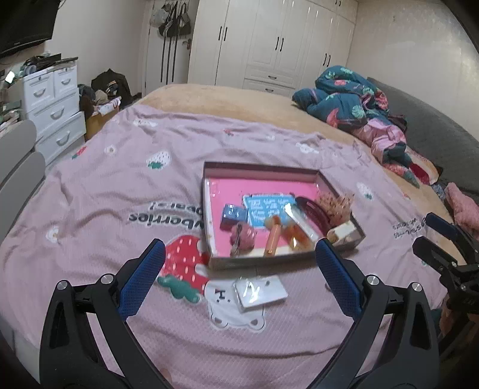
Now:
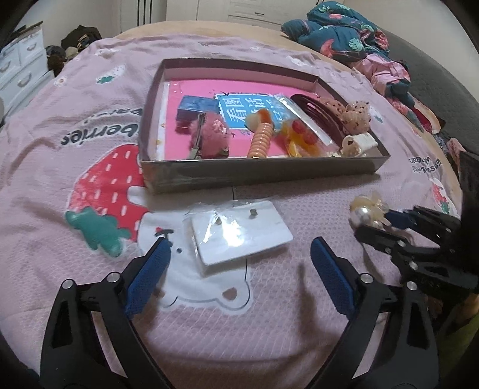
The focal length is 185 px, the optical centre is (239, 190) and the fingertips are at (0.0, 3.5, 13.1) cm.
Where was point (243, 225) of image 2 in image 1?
[262, 289]
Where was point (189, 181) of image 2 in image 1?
[234, 266]
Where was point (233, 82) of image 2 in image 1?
[255, 181]
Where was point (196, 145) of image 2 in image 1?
[236, 242]
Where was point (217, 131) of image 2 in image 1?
[249, 236]
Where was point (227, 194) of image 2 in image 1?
[253, 271]
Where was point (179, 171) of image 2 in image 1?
[229, 261]
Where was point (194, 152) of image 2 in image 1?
[235, 247]
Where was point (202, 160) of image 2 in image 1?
[243, 258]
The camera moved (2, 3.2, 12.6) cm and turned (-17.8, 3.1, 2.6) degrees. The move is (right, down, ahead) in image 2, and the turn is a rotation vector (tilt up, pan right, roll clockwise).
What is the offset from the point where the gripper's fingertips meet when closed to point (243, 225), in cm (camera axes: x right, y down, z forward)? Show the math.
In image 1: (262, 289)
Lens distortion: too large to triangulate
Estimated depth ≈ 12.5 cm
Right of the camera = (x - centre x) · depth / focal length = (243 - 239) · 12.5 / 185 = 0.3 cm
Down from the camera = (y - centre y) · depth / focal length = (225 - 190) · 12.5 / 185 = 2.4 cm
Offset = (right, down, depth) - fingertips = (0.3, 2.4, 12.5) - (0.0, 3.5, 13.1) = (0.3, -1.1, -0.6) cm
Would closing now pinch that exact spot? maybe
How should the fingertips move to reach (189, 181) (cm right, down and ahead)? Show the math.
In image 1: (234, 266)
Lens distortion: small
Corrected for the turn = (234, 266) rotated by (17.8, -3.1, -2.6) degrees = (227, 205)
Disparity in x = 227 - 189 = 38 px
Pixels from centre = 227 - 239 = -12 px
Depth = (focal length · move right - pixels from centre · move ahead) / disparity = (185 · 2 - (-12) · 12.6) / 38 = (370 - (-151.2)) / 38 = 521.2 / 38 = 13.7 cm
Right of the camera = (x - centre x) · depth / focal length = (189 - 239) · 13.7 / 185 = -3.7 cm
Down from the camera = (y - centre y) · depth / focal length = (181 - 190) · 13.7 / 185 = -0.7 cm
Offset = (right, down, depth) - fingertips = (-3.7, -0.7, 13.7) - (0.0, 3.5, 13.1) = (-3.7, -4.2, 0.6) cm
Would closing now pinch that exact spot? no
